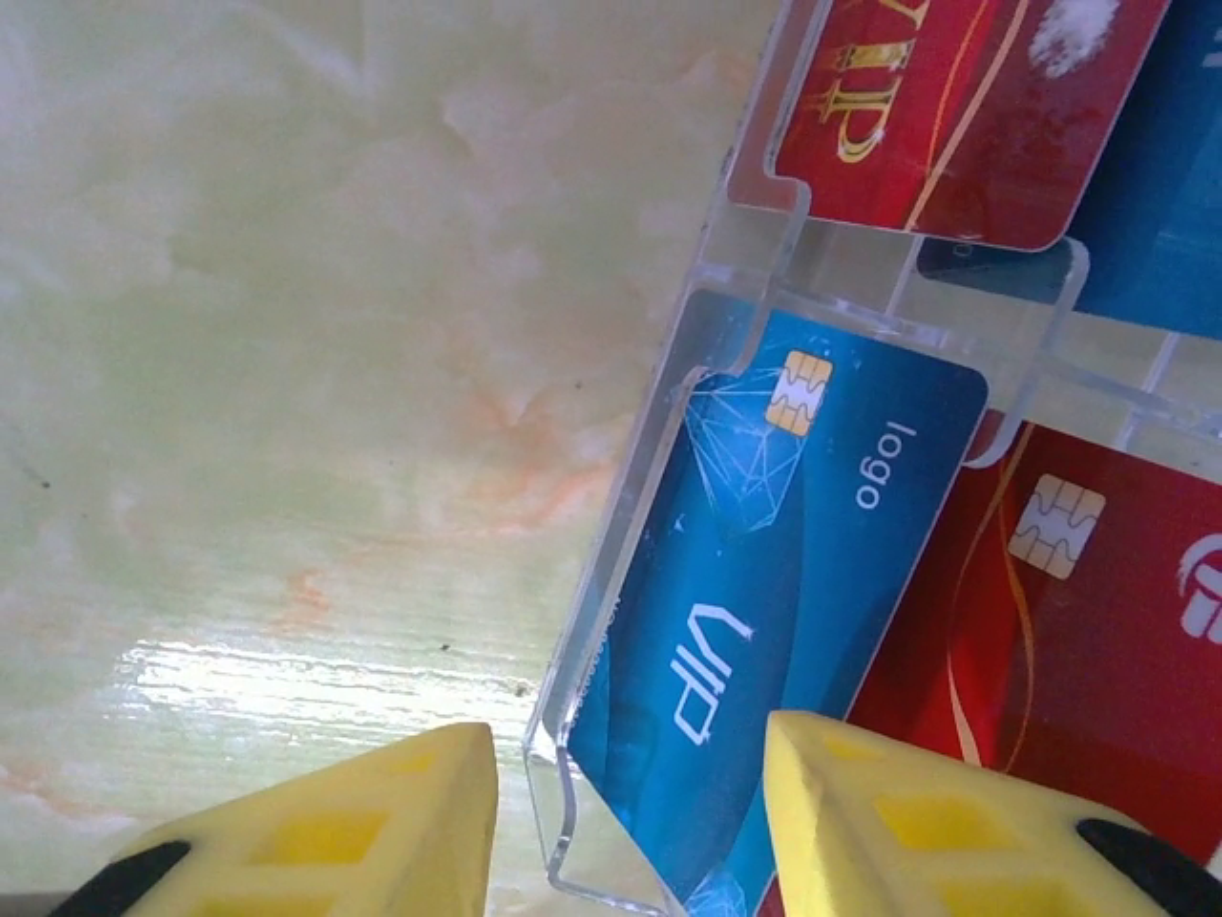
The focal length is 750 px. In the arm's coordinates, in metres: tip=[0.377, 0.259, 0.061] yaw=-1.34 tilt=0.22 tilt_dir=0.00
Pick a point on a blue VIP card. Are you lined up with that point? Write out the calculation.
Blue VIP card: pixel (764, 629)
Spot straight below the gripper: (618, 634)
Offset right in the picture ≈ 0.020 m
Offset up in the picture ≈ 0.009 m
Picture right, in the arm's axes = (cos(yaw), sin(yaw)) = (cos(-1.34), sin(-1.34)) = (0.229, -0.973)
Picture up, in the arm's axes = (-sin(yaw), cos(yaw)) = (0.973, 0.229)
Move = offset right × picture right + offset up × picture up = 0.020 × (0.229, -0.973) + 0.009 × (0.973, 0.229) = (0.013, -0.017) m
New position = tip + move = (0.377, 0.259) + (0.013, -0.017) = (0.390, 0.242) m
Length of the move = √(0.013² + (-0.017)²) = 0.021 m
Lined up (within 0.02 m)? 0.021 ≥ 0.02, so no
